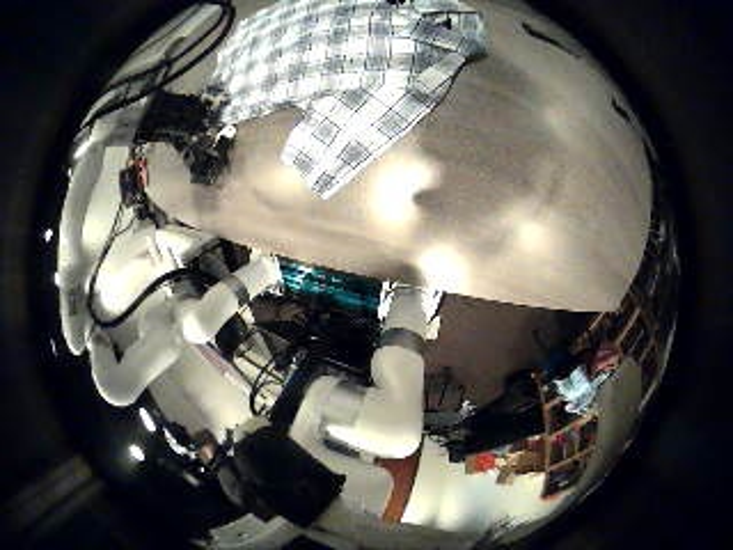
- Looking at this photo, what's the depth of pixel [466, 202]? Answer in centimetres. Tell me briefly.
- The distance from the camera to pixel [466, 202] is 20.4 centimetres.
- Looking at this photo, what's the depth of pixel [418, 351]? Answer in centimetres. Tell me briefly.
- The distance from the camera to pixel [418, 351] is 26.8 centimetres.
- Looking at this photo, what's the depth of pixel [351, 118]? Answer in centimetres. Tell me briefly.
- The distance from the camera to pixel [351, 118] is 18.3 centimetres.
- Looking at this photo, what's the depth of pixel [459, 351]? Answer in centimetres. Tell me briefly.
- The distance from the camera to pixel [459, 351] is 138.9 centimetres.
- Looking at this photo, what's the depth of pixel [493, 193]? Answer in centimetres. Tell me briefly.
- The distance from the camera to pixel [493, 193] is 18.3 centimetres.
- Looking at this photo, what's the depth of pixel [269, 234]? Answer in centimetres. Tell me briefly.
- The distance from the camera to pixel [269, 234] is 35.1 centimetres.
